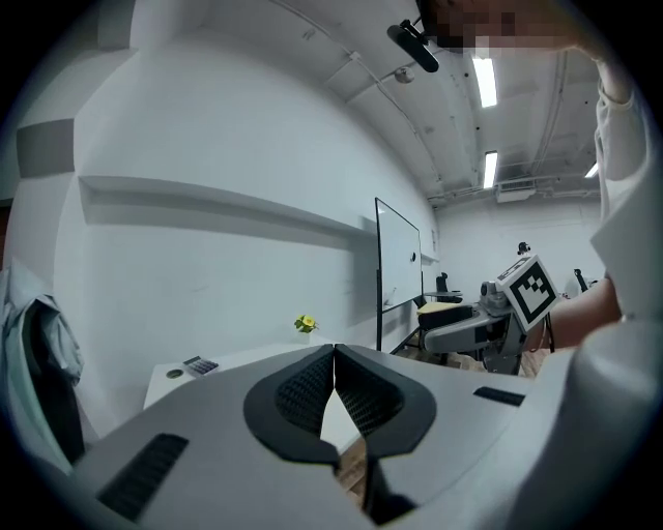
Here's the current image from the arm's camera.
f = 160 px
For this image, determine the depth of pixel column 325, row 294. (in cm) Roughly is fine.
around 118 cm

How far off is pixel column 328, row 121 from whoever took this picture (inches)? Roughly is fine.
around 47 in

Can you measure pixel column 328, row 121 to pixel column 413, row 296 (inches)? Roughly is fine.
around 84 in

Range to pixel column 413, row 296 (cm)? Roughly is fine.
around 175 cm

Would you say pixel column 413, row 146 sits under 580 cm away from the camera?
yes

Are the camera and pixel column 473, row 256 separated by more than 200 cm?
yes

